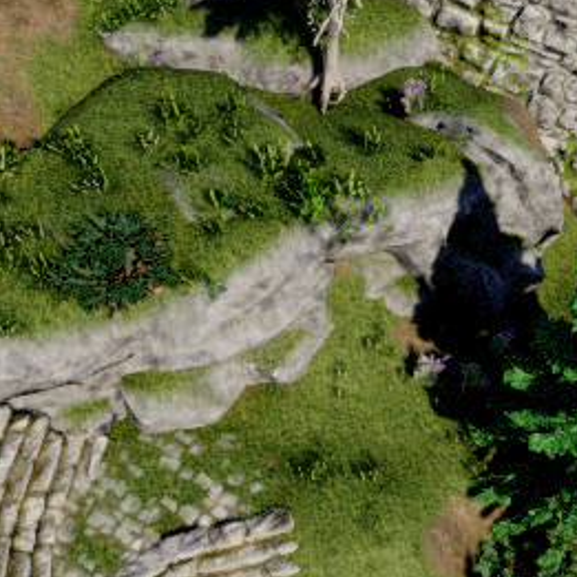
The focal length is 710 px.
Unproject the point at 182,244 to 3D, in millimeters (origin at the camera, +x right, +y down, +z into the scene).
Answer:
(-1834, -691, 12318)

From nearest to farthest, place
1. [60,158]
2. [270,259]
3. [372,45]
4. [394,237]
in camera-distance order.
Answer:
[270,259] → [394,237] → [60,158] → [372,45]

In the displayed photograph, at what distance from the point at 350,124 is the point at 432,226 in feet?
9.55

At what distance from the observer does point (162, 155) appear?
13.8m

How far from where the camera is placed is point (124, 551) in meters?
11.1

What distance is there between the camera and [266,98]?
1545 cm

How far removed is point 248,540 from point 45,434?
4069 mm

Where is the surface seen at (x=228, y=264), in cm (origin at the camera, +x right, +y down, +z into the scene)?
(-100, -34, 1191)

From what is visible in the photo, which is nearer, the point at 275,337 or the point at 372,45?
the point at 275,337

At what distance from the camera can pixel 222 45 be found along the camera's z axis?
1572cm

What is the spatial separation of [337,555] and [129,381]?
4.81 m

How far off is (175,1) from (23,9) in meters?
3.28

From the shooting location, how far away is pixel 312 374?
514 inches

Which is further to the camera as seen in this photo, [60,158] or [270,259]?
[60,158]

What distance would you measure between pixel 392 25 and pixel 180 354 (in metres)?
8.65

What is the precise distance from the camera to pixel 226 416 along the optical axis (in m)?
12.9

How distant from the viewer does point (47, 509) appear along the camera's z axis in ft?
38.0

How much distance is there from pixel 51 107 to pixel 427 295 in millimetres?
8717

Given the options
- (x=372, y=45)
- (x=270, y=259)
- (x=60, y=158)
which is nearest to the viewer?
(x=270, y=259)

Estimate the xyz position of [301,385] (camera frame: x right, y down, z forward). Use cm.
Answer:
(24, 186, 1297)

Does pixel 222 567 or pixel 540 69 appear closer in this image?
pixel 222 567

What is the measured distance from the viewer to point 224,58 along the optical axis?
1578 centimetres

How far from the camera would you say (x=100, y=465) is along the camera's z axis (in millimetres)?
12284
